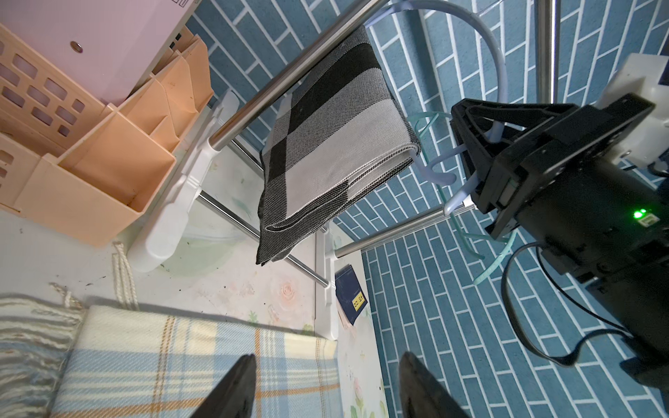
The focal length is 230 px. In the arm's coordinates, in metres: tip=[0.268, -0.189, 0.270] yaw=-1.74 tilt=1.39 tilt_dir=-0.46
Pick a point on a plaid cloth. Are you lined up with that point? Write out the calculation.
Plaid cloth: pixel (342, 140)
Where the gripper would land if lowered straight down: (78, 407)
Offset right in the image ≈ 0.034 m
Offset up in the image ≈ 0.220 m
Image right, in the arm's axes = (cos(yaw), sin(yaw)) = (cos(-1.74), sin(-1.74)) = (-0.168, -0.986)
Image up, in the arm's axes = (-sin(yaw), cos(yaw)) = (0.986, -0.168)
Move = offset right × image right + offset up × image up = 0.034 × (-0.168, -0.986) + 0.220 × (0.986, -0.168) = (0.211, -0.070) m
Goal = tip + move = (0.268, -0.189) + (0.211, -0.070) = (0.479, -0.259) m
Distance to move = √(0.211² + (-0.070)²) = 0.222 m
Lined up (within 0.02 m)? 0.222 ≥ 0.02, so no
